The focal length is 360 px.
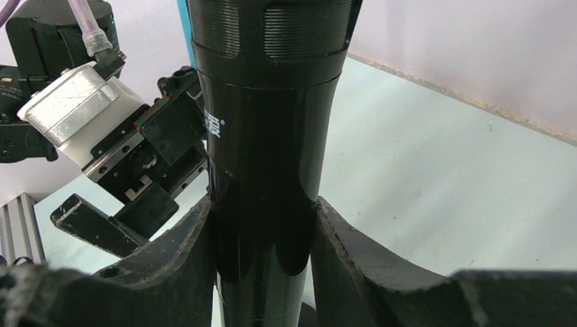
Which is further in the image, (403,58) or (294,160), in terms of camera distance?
(403,58)

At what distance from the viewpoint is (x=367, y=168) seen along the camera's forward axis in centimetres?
56.6

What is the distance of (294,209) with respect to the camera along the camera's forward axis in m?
0.11

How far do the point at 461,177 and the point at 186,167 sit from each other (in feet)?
1.29

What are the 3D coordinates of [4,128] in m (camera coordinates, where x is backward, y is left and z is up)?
(-0.260, 0.218, 0.027)

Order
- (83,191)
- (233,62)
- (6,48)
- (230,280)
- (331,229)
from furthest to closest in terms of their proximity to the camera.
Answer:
1. (83,191)
2. (6,48)
3. (230,280)
4. (331,229)
5. (233,62)

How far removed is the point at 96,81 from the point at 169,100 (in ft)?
0.19

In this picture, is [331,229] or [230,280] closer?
[331,229]

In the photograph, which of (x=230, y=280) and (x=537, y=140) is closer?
(x=230, y=280)

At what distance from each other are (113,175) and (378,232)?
0.35 meters

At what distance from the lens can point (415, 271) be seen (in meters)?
0.07

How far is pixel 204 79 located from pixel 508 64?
22.85 inches

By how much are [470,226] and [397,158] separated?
0.479 feet

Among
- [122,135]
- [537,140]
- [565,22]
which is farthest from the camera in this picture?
[537,140]

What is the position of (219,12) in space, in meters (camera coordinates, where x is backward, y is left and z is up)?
(-0.078, 0.015, 0.033)

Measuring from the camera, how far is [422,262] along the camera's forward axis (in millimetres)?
448

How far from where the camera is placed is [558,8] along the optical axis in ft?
1.49

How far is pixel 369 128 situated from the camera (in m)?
0.62

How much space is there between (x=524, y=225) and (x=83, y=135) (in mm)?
485

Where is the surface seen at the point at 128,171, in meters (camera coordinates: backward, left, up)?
(-0.255, 0.117, -0.006)

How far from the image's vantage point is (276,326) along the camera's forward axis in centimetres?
14.0

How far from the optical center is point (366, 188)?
0.54 meters

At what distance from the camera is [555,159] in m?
0.50
